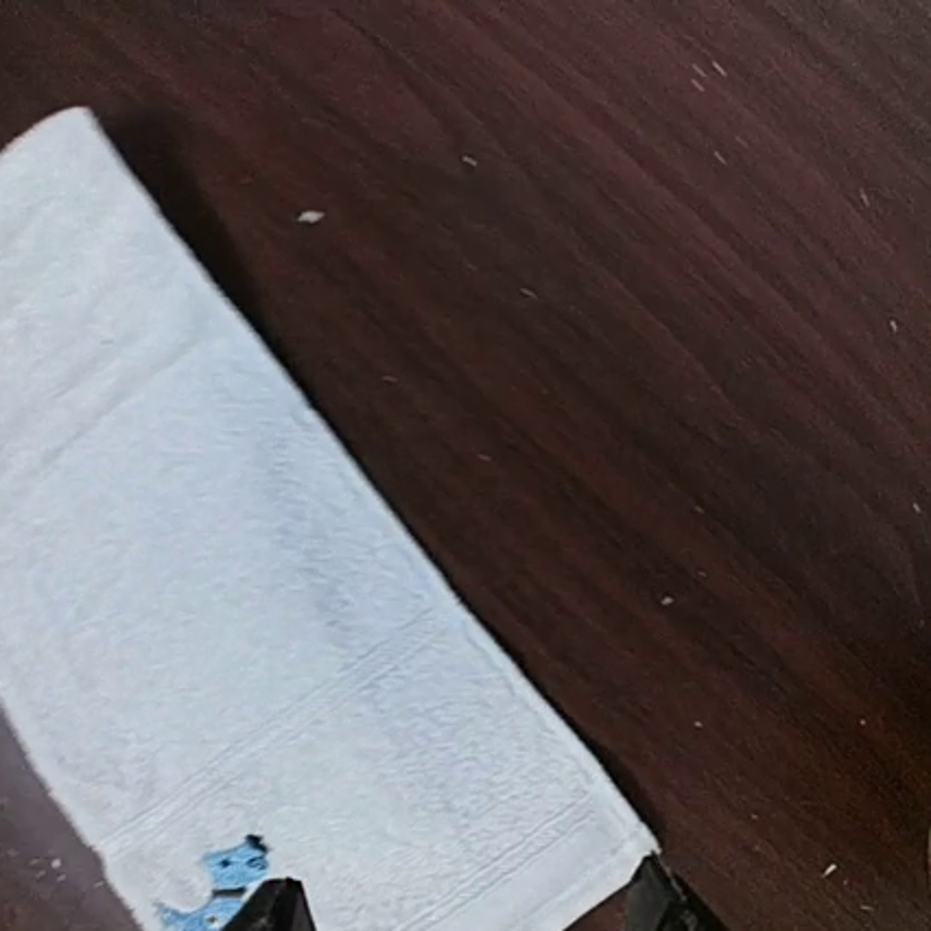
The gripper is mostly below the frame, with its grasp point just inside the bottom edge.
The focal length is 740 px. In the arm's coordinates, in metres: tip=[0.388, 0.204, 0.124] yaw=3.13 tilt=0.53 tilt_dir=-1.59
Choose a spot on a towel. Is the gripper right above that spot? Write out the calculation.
Towel: pixel (243, 682)
Spot straight below the gripper: (470, 758)
Gap right in the picture ≈ -0.065 m
Gap up in the picture ≈ 0.022 m
Picture right, in the arm's axes = (cos(yaw), sin(yaw)) = (cos(3.13), sin(3.13)) = (-1.000, 0.012)
Picture up, in the arm's axes = (-sin(yaw), cos(yaw)) = (-0.012, -1.000)
Move = gap right * picture right + gap up * picture up = -0.065 * (-1.000, 0.012) + 0.022 * (-0.012, -1.000) = (0.065, -0.023) m
Goal = tip + move = (0.388, 0.204) + (0.065, -0.023) = (0.453, 0.181) m
Distance to move = sqrt(0.065^2 + (-0.023)^2) = 0.069 m
Lined up (within 0.02 m)? 0.069 >= 0.02, so no
